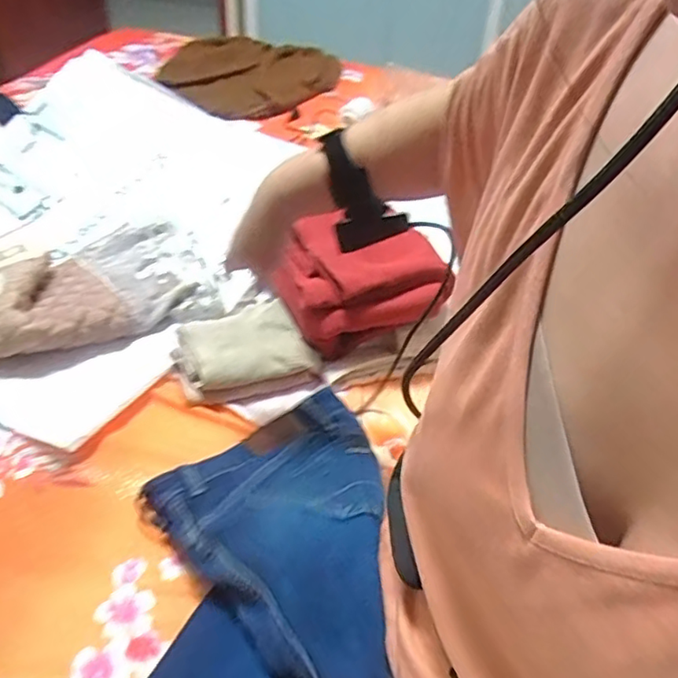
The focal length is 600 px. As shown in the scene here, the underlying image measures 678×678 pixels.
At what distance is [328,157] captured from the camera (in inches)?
19.95

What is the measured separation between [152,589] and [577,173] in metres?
0.523

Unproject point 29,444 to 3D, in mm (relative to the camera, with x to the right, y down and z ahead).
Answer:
(-346, 117, 673)

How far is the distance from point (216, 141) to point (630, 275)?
4.033 feet

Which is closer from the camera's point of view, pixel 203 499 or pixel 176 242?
pixel 203 499

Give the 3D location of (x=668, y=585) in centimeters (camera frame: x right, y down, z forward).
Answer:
(10.4, 7.8, 19.0)

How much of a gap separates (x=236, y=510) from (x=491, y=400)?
36.6cm

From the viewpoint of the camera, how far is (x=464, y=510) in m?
0.269

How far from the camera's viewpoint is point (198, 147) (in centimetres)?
125.7

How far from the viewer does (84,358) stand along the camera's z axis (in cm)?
78.2

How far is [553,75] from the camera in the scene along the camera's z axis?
0.253 meters

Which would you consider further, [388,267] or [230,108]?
[230,108]

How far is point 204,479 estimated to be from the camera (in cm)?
62.3

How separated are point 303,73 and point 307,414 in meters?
1.372

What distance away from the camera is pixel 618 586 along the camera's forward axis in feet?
0.665

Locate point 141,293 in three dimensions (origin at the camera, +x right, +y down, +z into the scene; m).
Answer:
(-0.269, -0.062, 0.821)

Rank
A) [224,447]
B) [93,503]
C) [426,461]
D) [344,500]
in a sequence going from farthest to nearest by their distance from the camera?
[224,447]
[93,503]
[344,500]
[426,461]

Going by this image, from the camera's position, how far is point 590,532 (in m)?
0.216

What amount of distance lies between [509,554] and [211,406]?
0.544 m

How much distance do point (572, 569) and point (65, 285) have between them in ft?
2.585

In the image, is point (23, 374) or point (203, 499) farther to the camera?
point (23, 374)

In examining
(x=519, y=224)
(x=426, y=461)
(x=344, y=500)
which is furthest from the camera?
(x=344, y=500)

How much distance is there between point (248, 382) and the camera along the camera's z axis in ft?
2.439
